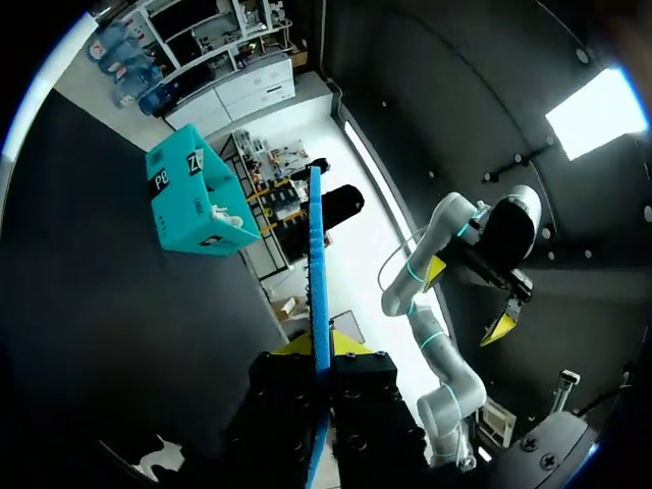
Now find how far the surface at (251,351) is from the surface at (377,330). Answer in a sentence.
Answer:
From the surface at (377,330) to the surface at (251,351) it is 3.1 m.
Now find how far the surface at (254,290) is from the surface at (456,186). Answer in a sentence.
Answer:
From the surface at (456,186) to the surface at (254,290) it is 2.9 m.
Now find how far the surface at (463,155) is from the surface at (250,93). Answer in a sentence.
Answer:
From the surface at (250,93) to the surface at (463,155) it is 3.0 m.
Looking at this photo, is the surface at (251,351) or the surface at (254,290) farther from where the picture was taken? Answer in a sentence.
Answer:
Between the surface at (254,290) and the surface at (251,351), the one that lies farther from the camera is the surface at (254,290).
